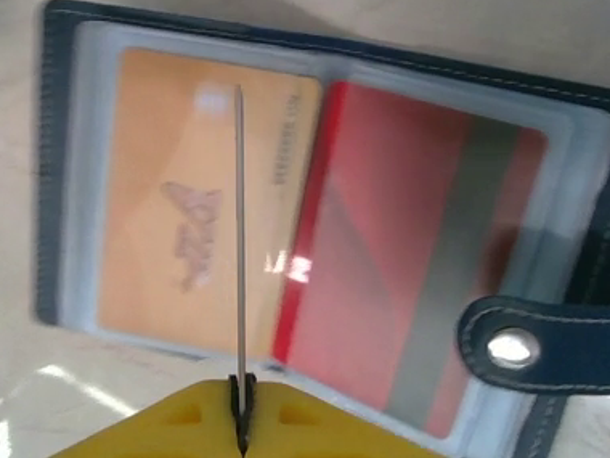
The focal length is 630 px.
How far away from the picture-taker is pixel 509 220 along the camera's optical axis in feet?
0.51

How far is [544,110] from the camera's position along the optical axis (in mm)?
146

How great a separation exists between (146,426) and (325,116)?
0.11m

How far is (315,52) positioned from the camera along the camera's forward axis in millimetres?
162

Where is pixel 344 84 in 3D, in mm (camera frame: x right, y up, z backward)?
(10, 37, -160)

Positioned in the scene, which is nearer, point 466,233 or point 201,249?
point 466,233

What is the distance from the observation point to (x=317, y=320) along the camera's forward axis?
0.18 m

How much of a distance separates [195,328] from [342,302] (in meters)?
0.05

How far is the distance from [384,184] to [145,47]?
0.07m

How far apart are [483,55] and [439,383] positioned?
0.08 meters

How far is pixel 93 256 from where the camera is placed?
18.3 centimetres

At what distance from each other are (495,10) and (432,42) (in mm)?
16

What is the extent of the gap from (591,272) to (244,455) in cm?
10.9

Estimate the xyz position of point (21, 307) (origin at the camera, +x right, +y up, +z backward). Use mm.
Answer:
(-118, -33, -254)

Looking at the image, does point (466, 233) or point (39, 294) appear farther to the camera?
point (39, 294)

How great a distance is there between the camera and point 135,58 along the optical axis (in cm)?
16.0

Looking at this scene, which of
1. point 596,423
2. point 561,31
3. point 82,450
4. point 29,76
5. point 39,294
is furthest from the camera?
point 29,76

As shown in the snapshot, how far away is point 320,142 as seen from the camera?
0.17 m

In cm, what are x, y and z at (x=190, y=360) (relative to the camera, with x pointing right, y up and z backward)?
(-4.0, -4.6, -22.2)

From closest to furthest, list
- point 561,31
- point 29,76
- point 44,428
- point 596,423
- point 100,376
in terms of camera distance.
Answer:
point 561,31 → point 596,423 → point 29,76 → point 100,376 → point 44,428

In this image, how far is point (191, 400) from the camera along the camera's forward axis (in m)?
0.08

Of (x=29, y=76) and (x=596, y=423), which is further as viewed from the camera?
(x=29, y=76)

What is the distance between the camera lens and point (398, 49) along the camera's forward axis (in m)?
0.16
